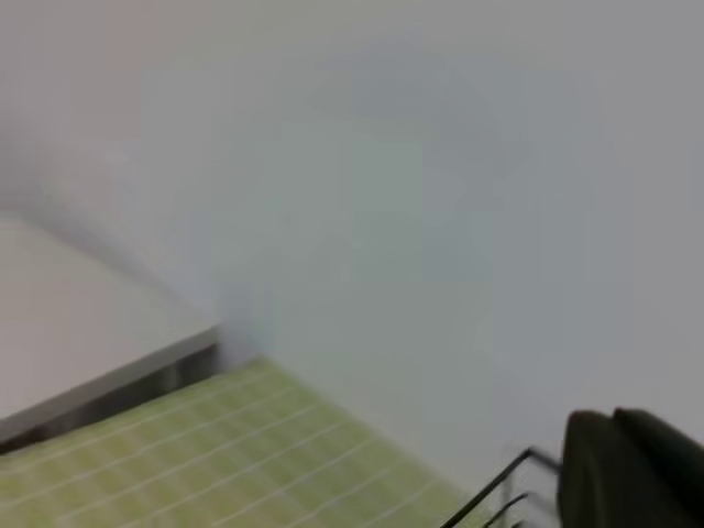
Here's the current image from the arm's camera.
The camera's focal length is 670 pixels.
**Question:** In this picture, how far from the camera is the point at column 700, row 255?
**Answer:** About 0.446 m from the camera.

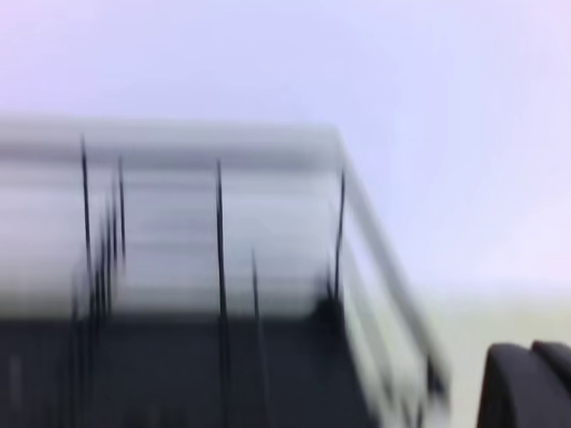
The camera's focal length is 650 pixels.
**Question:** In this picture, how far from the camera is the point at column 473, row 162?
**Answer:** About 0.622 m from the camera.

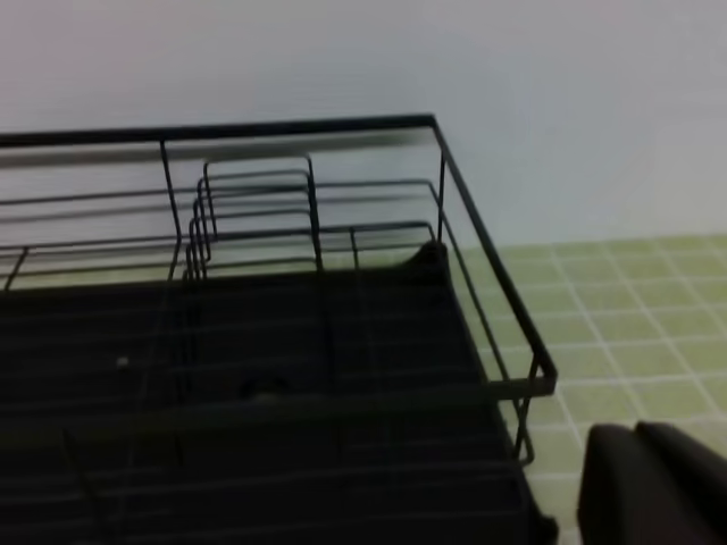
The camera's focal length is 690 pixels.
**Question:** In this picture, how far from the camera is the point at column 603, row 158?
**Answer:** About 0.623 m from the camera.

